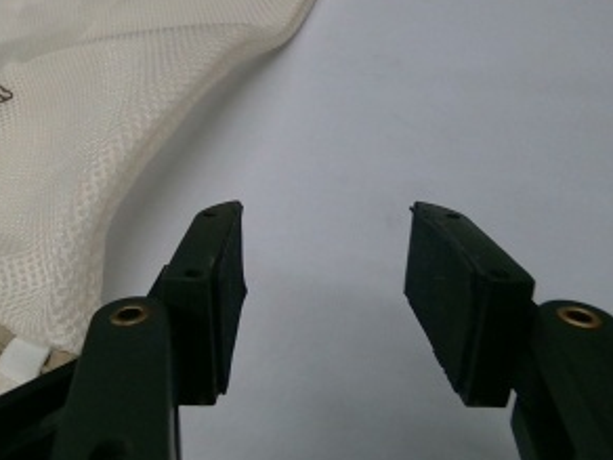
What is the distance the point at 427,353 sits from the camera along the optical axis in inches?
5.84

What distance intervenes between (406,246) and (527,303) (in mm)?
101

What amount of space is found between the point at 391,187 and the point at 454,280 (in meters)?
0.115

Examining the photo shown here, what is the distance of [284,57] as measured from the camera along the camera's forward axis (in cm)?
27.2

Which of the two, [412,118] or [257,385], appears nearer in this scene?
[257,385]

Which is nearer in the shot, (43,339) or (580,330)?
(580,330)

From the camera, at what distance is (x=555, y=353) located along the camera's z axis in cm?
6.5

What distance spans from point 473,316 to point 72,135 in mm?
243

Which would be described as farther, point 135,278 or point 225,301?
point 135,278

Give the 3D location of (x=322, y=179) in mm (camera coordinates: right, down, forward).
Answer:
(7, -22, 204)

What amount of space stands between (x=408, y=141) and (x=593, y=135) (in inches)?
2.93

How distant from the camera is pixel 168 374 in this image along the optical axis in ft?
0.190

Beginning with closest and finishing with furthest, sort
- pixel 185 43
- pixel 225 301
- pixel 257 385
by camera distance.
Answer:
pixel 225 301
pixel 257 385
pixel 185 43

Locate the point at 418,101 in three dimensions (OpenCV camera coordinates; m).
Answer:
(0.055, -0.063, 0.226)

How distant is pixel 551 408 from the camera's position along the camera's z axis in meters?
0.066

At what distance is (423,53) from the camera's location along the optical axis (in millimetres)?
250

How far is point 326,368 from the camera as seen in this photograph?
0.495 feet

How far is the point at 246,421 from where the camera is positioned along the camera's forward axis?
14.4 cm

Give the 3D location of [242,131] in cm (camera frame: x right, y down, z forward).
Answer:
(-3.3, -5.1, 23.5)

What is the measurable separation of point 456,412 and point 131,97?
18.8cm

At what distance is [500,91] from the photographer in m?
0.220

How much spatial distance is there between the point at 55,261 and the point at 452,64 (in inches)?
8.25

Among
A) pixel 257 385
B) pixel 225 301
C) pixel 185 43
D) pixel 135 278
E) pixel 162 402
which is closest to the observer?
pixel 162 402
